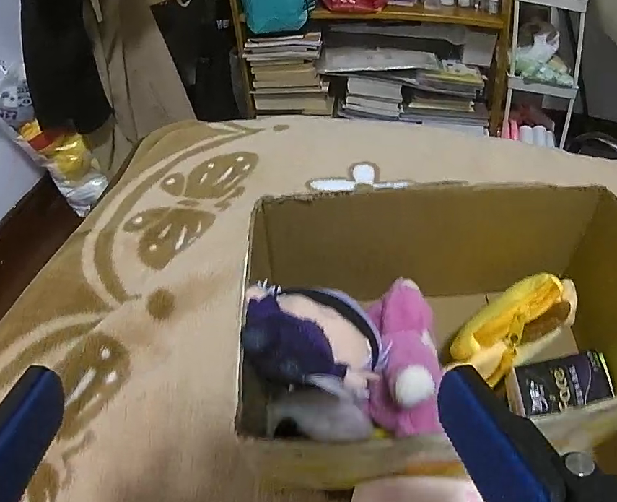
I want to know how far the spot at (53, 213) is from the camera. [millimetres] Roughly 1181 millimetres.
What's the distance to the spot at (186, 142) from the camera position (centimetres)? Roughly 57.0 centimetres.
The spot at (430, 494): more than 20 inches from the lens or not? Nope.
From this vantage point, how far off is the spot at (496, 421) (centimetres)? Roughly 8.6 centimetres.
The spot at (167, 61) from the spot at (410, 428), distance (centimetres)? Roughly 104.3 centimetres.
